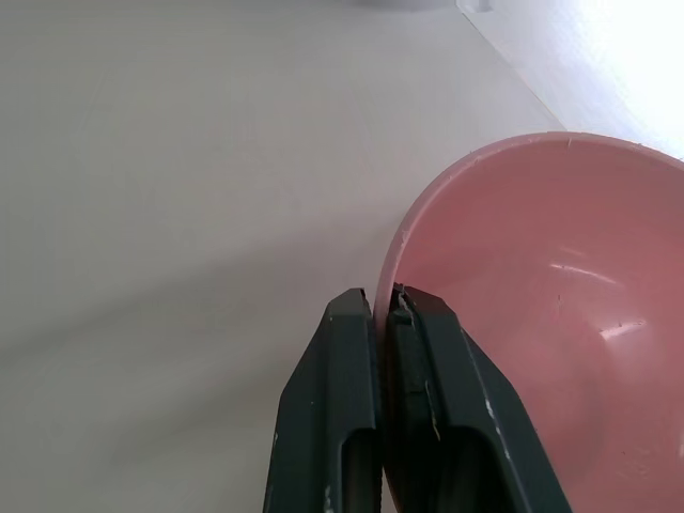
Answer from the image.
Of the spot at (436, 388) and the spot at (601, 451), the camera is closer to the spot at (436, 388).
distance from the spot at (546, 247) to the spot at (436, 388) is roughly 95 millimeters
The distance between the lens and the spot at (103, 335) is 127 millimeters.
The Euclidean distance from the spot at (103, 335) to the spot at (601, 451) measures 159 millimeters.
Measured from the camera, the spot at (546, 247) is 137 millimeters away.
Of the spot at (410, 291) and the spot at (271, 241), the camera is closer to the spot at (410, 291).
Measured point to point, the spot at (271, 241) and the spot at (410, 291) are 84 millimeters apart.
